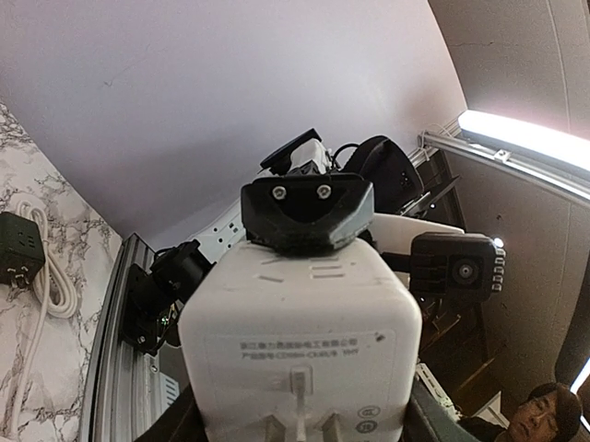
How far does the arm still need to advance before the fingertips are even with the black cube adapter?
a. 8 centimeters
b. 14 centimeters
b
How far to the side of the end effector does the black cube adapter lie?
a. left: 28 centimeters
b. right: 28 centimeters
a
